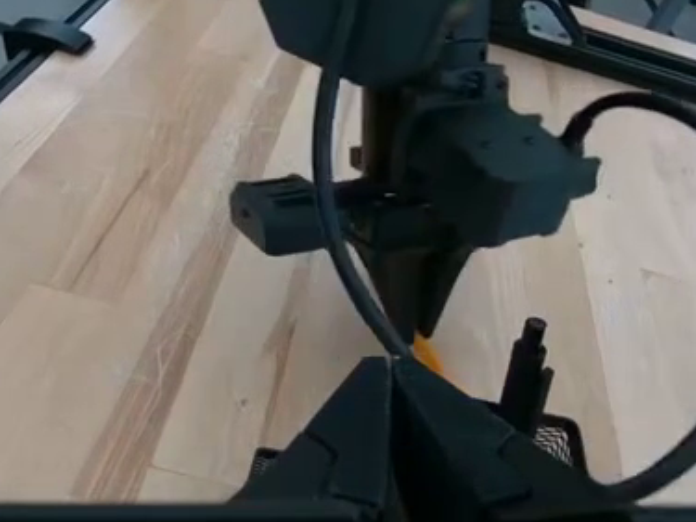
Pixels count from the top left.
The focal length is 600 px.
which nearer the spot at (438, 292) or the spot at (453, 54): The spot at (453, 54)
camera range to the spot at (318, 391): 0.307 m
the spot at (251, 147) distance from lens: 0.431 m
